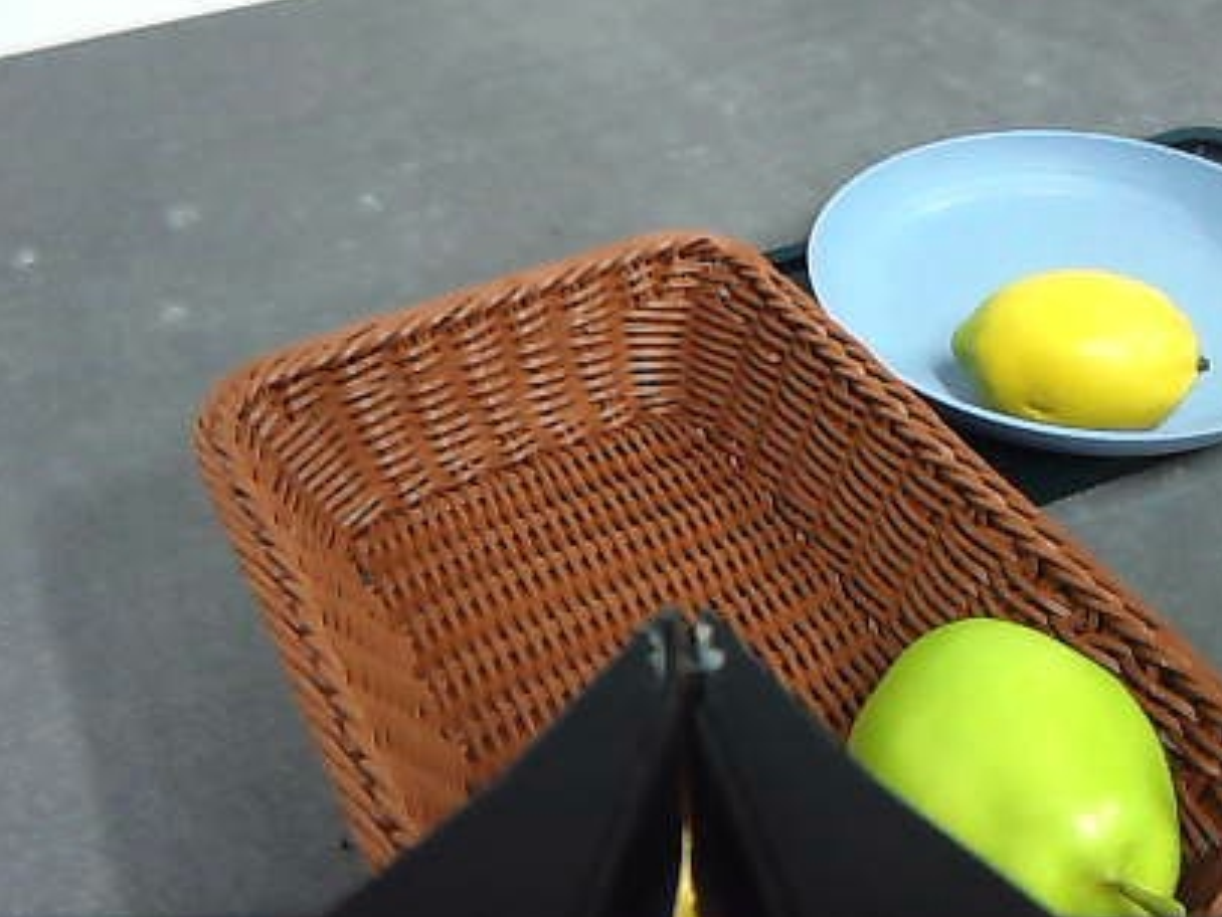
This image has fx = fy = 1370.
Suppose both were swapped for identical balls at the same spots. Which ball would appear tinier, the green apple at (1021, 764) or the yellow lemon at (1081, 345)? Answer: The yellow lemon.
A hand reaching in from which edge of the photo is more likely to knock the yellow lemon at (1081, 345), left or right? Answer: Right.
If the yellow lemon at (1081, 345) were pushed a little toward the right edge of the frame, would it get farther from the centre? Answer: Yes.
